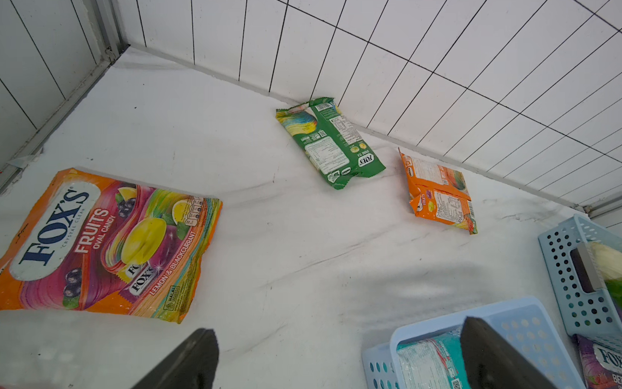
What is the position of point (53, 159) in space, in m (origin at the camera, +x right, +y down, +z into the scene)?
(-0.295, -0.037, 0.310)

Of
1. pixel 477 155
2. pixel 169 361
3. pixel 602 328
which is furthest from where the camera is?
pixel 477 155

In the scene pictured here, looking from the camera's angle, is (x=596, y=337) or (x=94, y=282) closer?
(x=94, y=282)

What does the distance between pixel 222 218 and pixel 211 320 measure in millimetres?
112

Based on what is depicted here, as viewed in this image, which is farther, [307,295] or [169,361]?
[307,295]

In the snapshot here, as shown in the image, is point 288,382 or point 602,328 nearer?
point 288,382

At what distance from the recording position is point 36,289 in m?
0.23

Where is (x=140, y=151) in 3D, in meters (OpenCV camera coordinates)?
(-0.221, -0.053, 0.345)

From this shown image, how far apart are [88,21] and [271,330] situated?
0.47 m

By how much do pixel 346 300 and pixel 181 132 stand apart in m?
0.32

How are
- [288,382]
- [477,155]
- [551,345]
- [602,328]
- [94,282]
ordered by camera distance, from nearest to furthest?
[94,282] < [288,382] < [551,345] < [602,328] < [477,155]

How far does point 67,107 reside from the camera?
0.36 m

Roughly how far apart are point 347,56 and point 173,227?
35.5cm

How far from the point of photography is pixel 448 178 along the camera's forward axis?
0.49 metres

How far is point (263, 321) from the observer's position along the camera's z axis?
0.29 m

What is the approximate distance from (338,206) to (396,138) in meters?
0.24

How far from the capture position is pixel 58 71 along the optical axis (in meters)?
0.36

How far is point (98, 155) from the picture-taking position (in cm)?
32.7

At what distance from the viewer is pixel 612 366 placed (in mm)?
389

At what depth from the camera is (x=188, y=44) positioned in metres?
0.43

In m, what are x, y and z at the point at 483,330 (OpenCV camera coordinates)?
(0.057, 0.042, 0.080)

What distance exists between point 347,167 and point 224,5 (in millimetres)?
293

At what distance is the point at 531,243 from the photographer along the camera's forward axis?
0.53 meters
